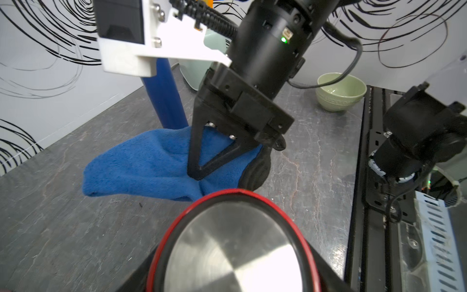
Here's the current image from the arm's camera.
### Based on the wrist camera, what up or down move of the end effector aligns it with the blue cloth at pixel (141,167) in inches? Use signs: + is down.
-0.4

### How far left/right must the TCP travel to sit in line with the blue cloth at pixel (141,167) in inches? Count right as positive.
-3.1

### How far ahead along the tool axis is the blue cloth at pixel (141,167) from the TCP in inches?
2.2

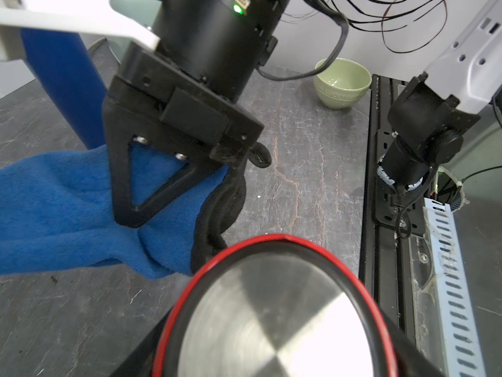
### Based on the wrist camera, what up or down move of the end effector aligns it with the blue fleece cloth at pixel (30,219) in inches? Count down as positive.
-0.7

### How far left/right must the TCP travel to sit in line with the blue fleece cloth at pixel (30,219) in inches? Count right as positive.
-4.8

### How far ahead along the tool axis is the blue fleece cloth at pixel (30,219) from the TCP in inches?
1.2

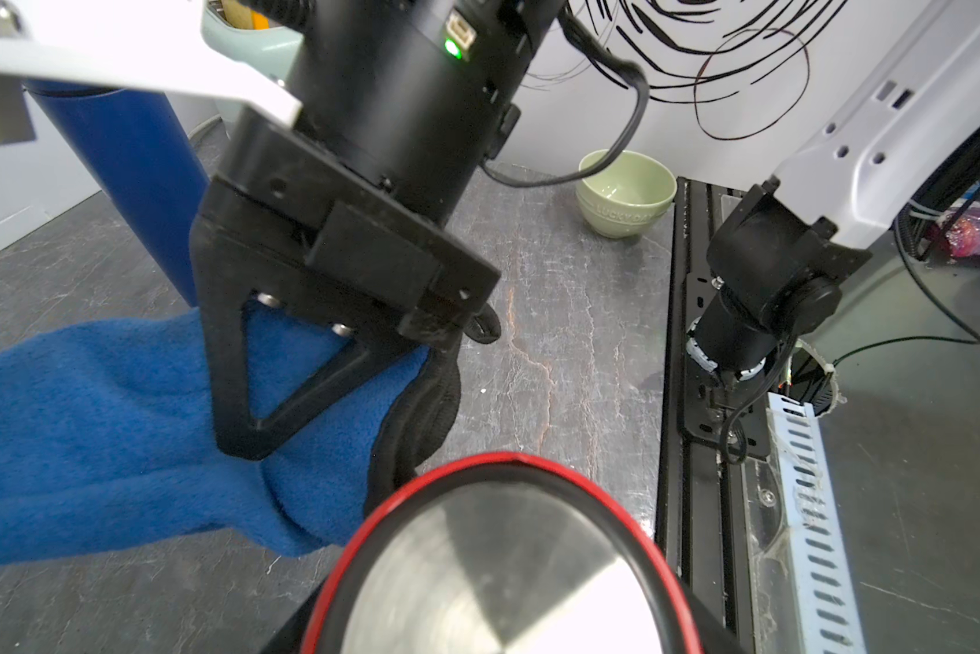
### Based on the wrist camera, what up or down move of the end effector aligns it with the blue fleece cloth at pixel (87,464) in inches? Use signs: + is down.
-0.6

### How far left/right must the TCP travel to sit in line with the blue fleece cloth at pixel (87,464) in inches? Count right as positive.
-4.4

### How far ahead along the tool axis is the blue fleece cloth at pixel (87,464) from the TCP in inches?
0.7

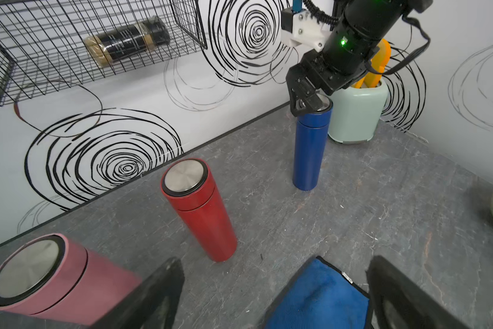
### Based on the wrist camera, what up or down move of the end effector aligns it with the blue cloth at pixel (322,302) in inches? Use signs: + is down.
10.2

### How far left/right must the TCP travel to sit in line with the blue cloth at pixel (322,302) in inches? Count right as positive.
3.1

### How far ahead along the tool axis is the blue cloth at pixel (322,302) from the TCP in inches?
4.8

